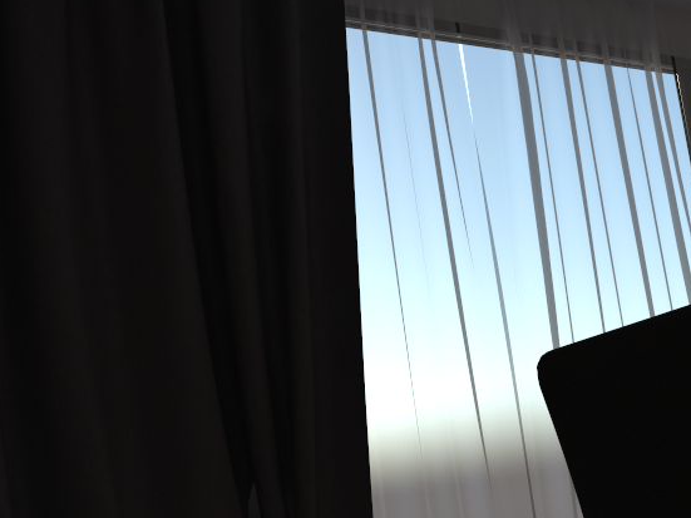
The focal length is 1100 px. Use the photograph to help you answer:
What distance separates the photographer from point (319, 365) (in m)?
3.25

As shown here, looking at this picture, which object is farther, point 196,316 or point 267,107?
point 267,107

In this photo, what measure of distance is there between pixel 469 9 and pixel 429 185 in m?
0.75

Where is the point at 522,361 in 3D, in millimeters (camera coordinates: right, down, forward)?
(599, 351, 3719)

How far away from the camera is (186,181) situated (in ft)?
10.6

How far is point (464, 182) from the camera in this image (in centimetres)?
381

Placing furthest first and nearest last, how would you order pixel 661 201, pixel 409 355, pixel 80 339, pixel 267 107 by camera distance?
pixel 661 201 → pixel 409 355 → pixel 267 107 → pixel 80 339

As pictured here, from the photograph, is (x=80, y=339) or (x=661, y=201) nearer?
(x=80, y=339)

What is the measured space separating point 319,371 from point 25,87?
109 centimetres

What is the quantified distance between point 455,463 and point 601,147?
1418mm

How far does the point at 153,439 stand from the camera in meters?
2.94

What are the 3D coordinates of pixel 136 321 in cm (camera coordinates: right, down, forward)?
(-54, 16, 299)

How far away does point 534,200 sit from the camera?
152 inches

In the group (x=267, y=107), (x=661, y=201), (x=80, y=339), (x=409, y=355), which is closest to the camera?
(x=80, y=339)

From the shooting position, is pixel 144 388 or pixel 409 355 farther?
pixel 409 355

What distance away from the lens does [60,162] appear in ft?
9.64

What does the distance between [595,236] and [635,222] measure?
173mm

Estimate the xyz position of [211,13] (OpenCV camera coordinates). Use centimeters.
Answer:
(-37, -70, 323)

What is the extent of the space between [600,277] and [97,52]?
6.34ft

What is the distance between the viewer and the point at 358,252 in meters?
3.58

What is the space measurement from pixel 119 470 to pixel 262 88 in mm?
1184

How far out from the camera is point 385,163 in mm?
3714

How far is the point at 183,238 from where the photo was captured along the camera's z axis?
304 cm
